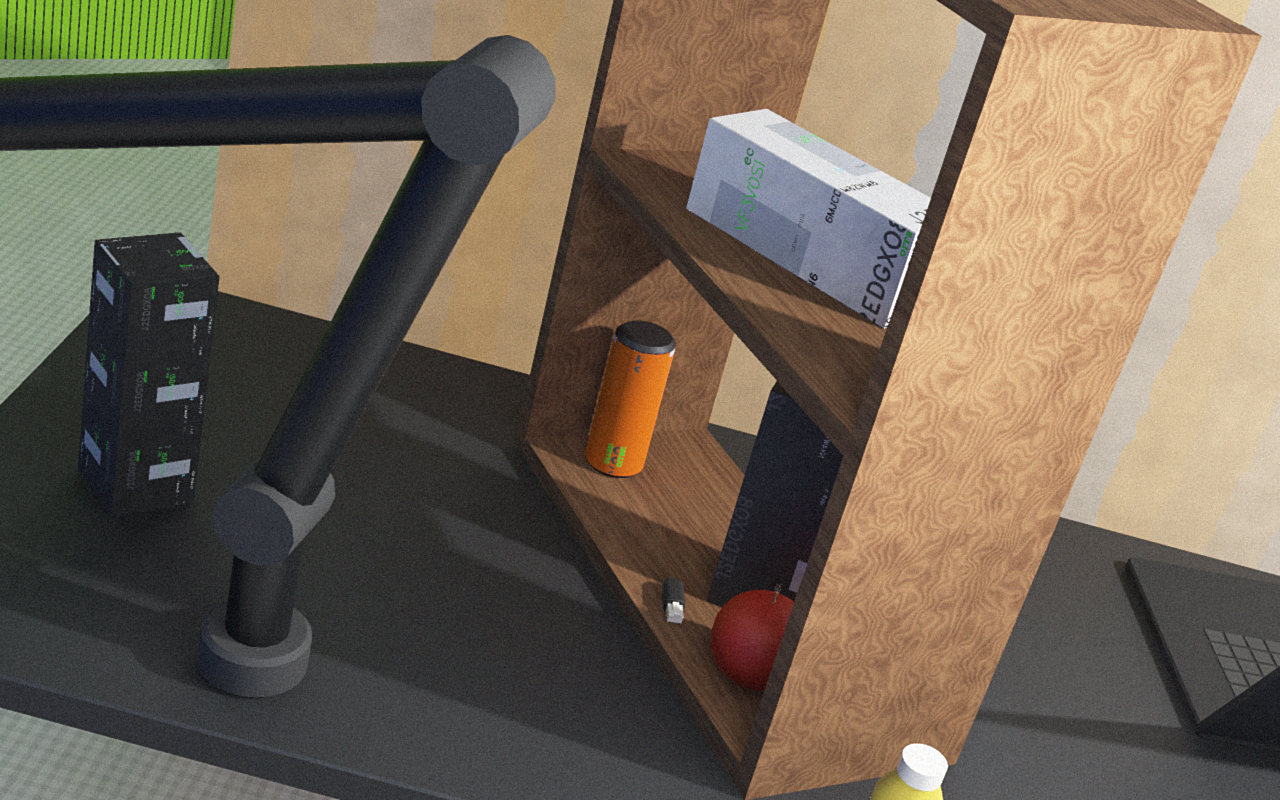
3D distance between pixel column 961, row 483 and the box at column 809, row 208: 0.24 metres
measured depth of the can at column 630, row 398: 1.46 metres
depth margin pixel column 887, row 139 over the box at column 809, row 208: 0.53 metres
